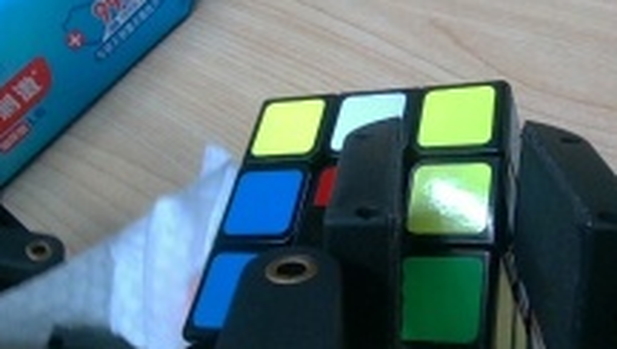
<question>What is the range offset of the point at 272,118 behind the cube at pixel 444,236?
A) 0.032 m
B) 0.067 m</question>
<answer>A)</answer>
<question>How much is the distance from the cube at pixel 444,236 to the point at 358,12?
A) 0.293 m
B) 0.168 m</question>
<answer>B)</answer>
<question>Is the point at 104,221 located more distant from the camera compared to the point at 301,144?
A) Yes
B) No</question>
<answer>A)</answer>
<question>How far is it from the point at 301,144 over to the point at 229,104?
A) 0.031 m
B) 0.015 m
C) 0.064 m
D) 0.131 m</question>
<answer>D)</answer>
